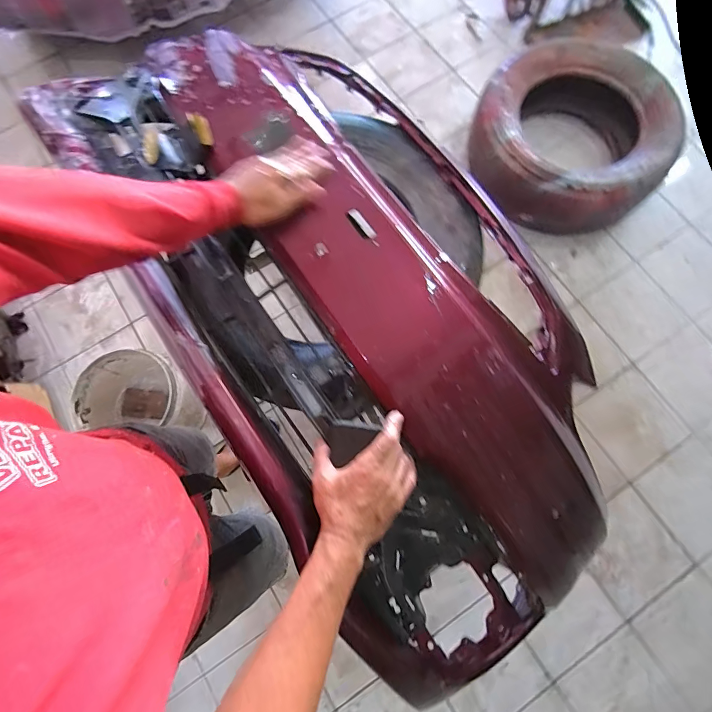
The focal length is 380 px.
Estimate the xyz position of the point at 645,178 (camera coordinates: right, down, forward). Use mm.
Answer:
(971, -597, 1285)

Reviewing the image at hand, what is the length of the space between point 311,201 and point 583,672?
1487 millimetres

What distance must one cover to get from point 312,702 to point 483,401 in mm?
366

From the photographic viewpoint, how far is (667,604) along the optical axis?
1.171 metres

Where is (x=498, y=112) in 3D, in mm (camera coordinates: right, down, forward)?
(516, -885, 1389)

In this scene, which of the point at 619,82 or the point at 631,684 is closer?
the point at 631,684

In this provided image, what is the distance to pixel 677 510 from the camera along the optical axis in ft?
4.073

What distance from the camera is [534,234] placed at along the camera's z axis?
1.505 meters

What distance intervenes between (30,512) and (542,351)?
617 millimetres

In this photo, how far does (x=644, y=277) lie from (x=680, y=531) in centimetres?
89.7

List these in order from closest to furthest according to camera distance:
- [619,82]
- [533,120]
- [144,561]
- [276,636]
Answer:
[144,561]
[276,636]
[619,82]
[533,120]

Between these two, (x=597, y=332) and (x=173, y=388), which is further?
(x=597, y=332)

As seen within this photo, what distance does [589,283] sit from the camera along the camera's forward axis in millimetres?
1476

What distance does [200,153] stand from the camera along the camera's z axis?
621mm

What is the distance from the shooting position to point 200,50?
0.683 meters

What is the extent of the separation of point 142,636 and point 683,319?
5.983 ft

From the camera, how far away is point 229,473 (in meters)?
1.298

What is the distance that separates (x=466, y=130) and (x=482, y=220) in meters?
1.259

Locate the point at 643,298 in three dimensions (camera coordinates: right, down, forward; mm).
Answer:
(1091, -217, 1453)

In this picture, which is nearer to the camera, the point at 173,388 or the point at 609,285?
the point at 173,388

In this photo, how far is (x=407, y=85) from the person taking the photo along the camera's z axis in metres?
1.772

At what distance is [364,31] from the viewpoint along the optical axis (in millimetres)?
1865

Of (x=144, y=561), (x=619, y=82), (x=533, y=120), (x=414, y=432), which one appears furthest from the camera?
(x=533, y=120)
